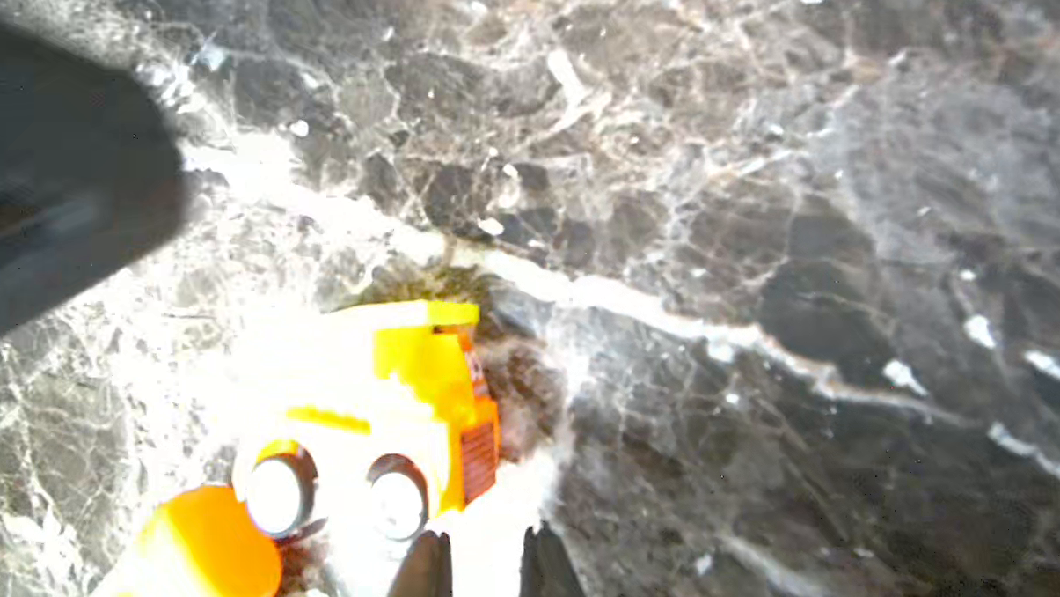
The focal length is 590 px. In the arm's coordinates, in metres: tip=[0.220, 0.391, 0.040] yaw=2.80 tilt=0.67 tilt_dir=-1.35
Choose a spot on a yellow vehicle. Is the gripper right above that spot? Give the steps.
Yellow vehicle: pixel (398, 393)
Going straight down, the gripper lands at: (531, 495)
Error right in the image ≈ -0.015 m
Error up in the image ≈ 0.022 m
Image right, in the arm's axes = (cos(yaw), sin(yaw)) = (cos(2.80), sin(2.80)) = (-0.942, 0.335)
Image up, in the arm's axes = (-sin(yaw), cos(yaw)) = (-0.335, -0.942)
Move = error right × image right + error up × image up = -0.015 × (-0.942, 0.335) + 0.022 × (-0.335, -0.942) = (0.007, -0.026) m
Goal = tip + move = (0.220, 0.391) + (0.007, -0.026) = (0.227, 0.365) m
Distance to move = √(0.007² + (-0.026)²) = 0.027 m
Lined up (within 0.02 m)? 0.027 ≥ 0.02, so no
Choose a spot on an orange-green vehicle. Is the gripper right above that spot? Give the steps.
Orange-green vehicle: pixel (199, 577)
Going straight down, the gripper lands at: (531, 495)
Error right in the image ≈ -0.064 m
Error up in the image ≈ -0.017 m
Image right, in the arm's axes = (cos(yaw), sin(yaw)) = (cos(2.80), sin(2.80)) = (-0.942, 0.335)
Image up, in the arm's axes = (-sin(yaw), cos(yaw)) = (-0.335, -0.942)
Move = error right × image right + error up × image up = -0.064 × (-0.942, 0.335) + (-0.017) × (-0.335, -0.942) = (0.066, -0.005) m
Goal = tip + move = (0.220, 0.391) + (0.066, -0.005) = (0.286, 0.386) m
Distance to move = √(0.066² + (-0.005)²) = 0.066 m
Lined up (within 0.02 m)? 0.066 ≥ 0.02, so no
